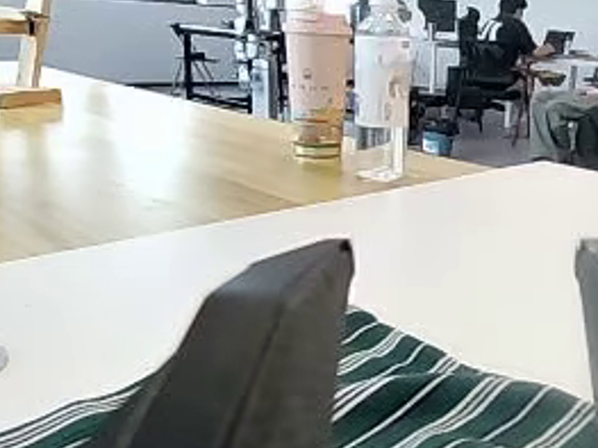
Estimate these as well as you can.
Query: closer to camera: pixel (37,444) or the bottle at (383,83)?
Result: pixel (37,444)
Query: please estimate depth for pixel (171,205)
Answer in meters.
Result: 0.623 m
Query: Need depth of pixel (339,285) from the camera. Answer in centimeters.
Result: 9.1 cm
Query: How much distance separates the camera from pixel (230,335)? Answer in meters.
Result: 0.072 m
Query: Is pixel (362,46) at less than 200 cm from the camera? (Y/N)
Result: Y
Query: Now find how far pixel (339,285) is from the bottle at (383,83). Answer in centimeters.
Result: 69.1 cm
